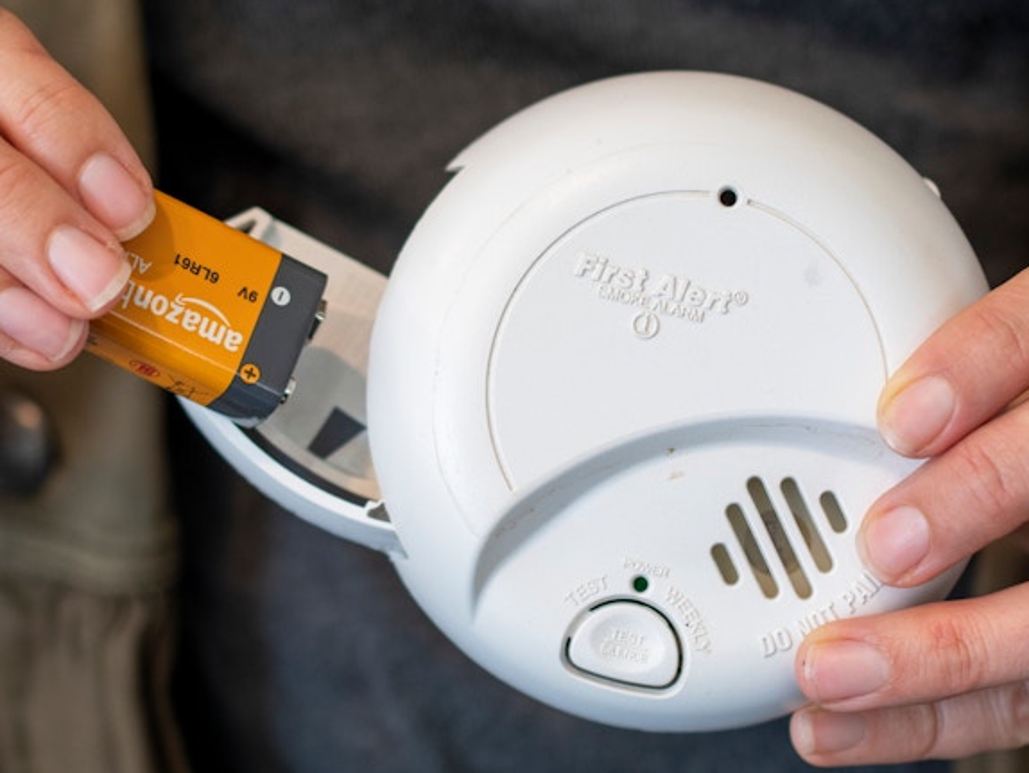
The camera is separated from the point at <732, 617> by 32.9 cm.
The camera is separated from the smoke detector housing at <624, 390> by 32.2 cm.
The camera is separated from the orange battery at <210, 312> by 32.0 cm.
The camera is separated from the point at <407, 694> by 41.7 cm.
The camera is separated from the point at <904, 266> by 32.5 cm.
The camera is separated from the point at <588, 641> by 33.0 cm.
